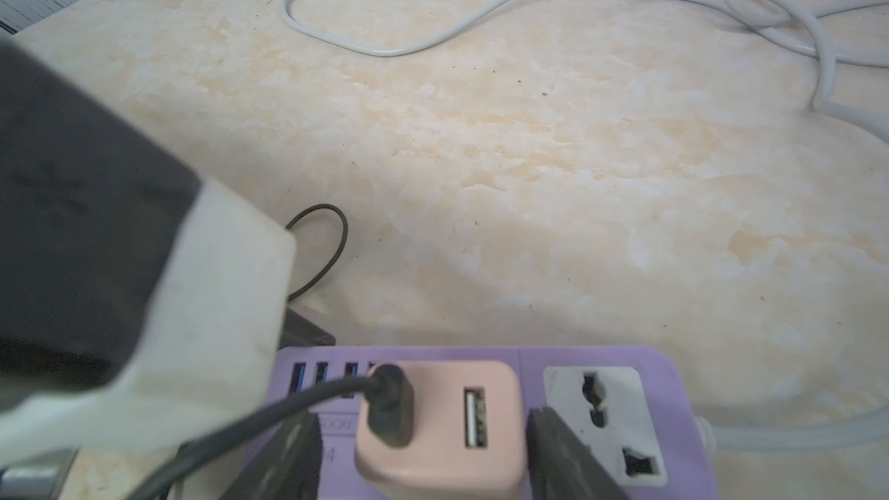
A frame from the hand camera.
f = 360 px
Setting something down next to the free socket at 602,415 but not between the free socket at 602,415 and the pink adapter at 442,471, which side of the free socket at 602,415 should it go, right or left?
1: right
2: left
1
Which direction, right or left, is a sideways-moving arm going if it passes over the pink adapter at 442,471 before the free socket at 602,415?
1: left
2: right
2
